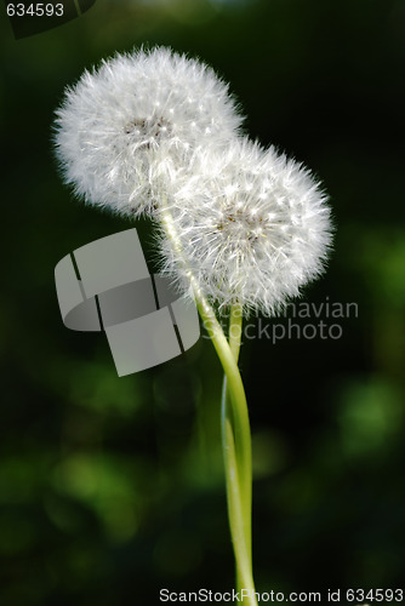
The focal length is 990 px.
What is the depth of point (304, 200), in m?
0.24
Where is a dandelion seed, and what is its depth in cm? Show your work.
Position in the image: (140, 125)
Edge pixels: (64, 173), (215, 76)
Size in pixels = √((215 - 64)² + (173 - 76)²) = 179 px
Actual size ≈ 4.4 cm
Distance = focal length · actual size / size in pixels = 990 · 4.4 / 179 = 24.3 cm
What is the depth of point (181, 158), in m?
0.23
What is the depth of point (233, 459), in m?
0.22
